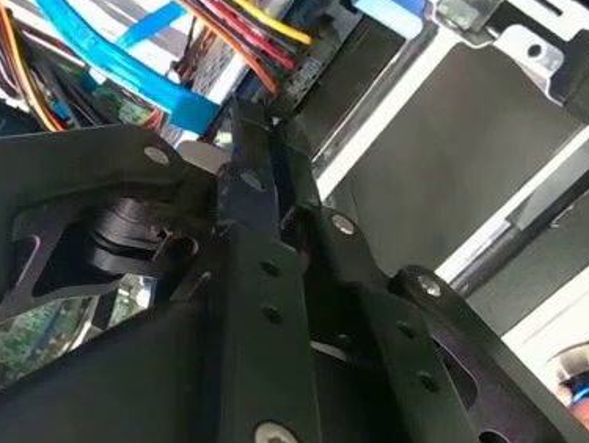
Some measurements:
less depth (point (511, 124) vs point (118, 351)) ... point (118, 351)
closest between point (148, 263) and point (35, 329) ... point (148, 263)
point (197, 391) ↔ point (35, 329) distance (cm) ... 36.5
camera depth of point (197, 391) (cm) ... 7.7
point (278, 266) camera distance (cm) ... 9.6
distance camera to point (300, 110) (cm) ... 16.7
